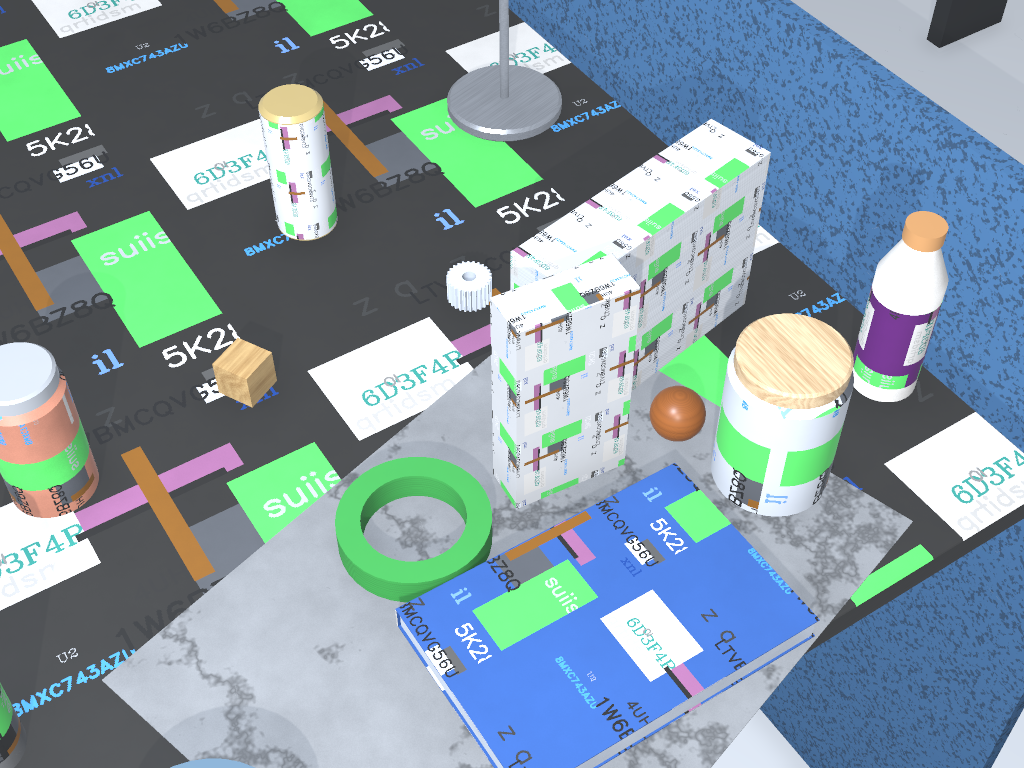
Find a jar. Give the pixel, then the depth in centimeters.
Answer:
(41, 435), 94.5 centimeters

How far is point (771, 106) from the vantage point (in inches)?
52.19

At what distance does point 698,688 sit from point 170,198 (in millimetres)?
673

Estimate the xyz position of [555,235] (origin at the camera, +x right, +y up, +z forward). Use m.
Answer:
(0.031, 0.105, 0.978)

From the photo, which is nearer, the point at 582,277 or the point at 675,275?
the point at 582,277

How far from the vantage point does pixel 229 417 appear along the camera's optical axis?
107.9 centimetres

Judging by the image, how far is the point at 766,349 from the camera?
0.942 meters

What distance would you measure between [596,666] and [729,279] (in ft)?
1.186

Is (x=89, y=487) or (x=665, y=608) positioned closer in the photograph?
(x=665, y=608)

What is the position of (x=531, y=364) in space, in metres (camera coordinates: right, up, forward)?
(0.013, 0.013, 0.908)

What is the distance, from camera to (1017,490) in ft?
3.377

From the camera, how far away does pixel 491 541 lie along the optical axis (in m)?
0.991

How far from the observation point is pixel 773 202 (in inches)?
54.61

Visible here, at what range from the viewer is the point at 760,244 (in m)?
1.214

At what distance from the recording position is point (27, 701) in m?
0.912

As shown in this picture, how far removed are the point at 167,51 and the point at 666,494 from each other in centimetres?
75.1

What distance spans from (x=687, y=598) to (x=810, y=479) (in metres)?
0.128

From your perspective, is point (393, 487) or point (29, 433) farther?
point (393, 487)
